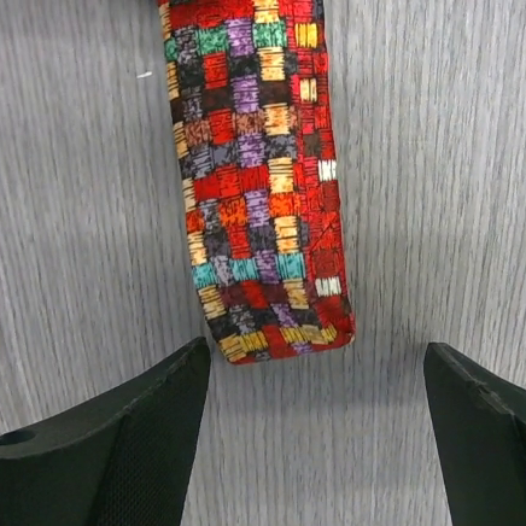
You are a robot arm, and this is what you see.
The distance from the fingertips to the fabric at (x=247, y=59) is 3.3 inches.
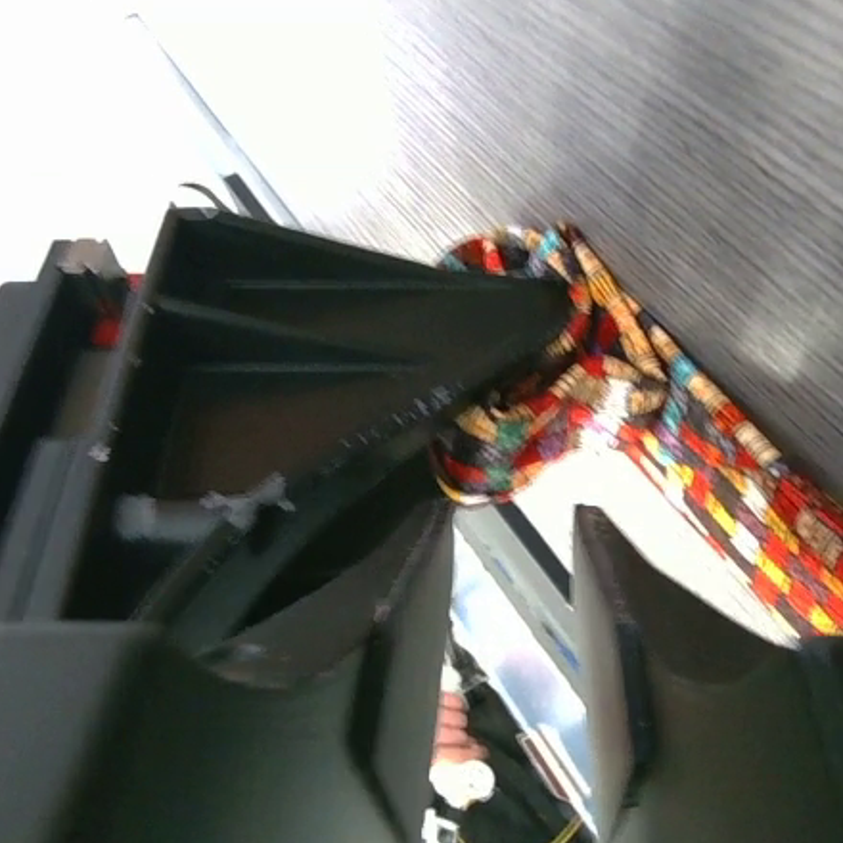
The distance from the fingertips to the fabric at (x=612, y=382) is 1.3 inches.
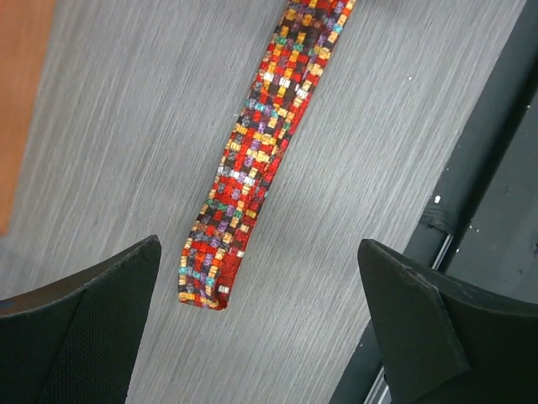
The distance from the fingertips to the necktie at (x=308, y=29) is 7.5 inches.
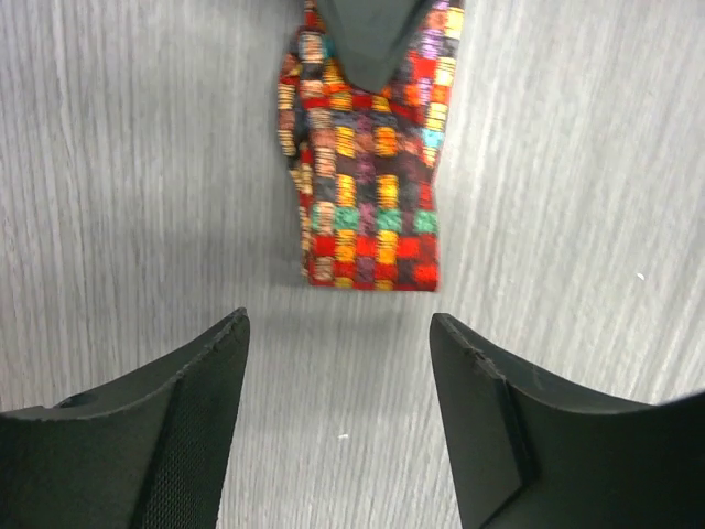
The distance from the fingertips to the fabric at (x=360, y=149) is 2.3 inches.
